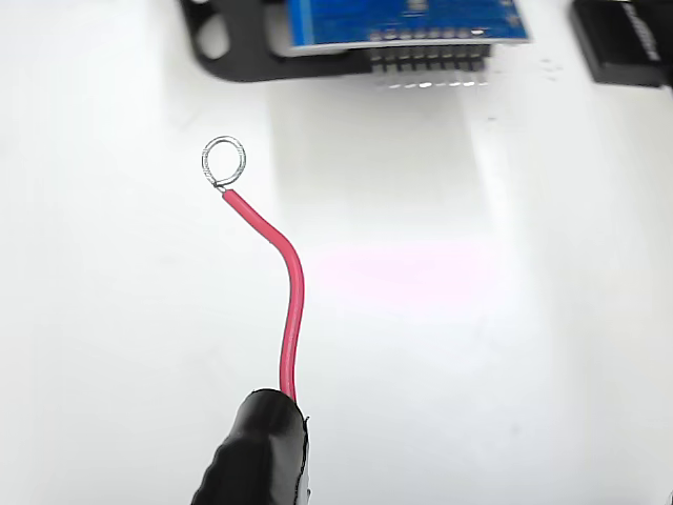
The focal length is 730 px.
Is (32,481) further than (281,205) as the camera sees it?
No

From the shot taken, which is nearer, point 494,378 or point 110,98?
point 494,378

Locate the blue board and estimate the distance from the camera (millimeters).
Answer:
(404, 20), 245 millimeters

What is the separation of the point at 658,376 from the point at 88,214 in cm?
25.7

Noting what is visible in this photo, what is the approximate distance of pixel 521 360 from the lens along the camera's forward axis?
0.276 m

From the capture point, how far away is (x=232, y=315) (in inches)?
11.24

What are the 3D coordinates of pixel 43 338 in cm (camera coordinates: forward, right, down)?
(28.1, -13.4, 3.6)

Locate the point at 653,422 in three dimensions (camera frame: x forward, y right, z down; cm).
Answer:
(26.2, 12.0, 6.8)

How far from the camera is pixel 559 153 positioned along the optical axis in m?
0.319

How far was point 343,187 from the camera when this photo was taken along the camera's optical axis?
0.311 metres

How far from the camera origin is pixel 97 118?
0.331m

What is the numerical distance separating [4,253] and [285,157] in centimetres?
14.0

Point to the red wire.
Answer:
[296, 284]

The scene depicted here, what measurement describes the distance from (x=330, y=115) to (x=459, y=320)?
113mm

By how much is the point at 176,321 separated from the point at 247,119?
102mm

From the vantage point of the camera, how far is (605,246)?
29.7cm

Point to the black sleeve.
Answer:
(257, 452)

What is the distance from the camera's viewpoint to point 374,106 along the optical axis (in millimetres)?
330

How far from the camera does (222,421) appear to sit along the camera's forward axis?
0.267m
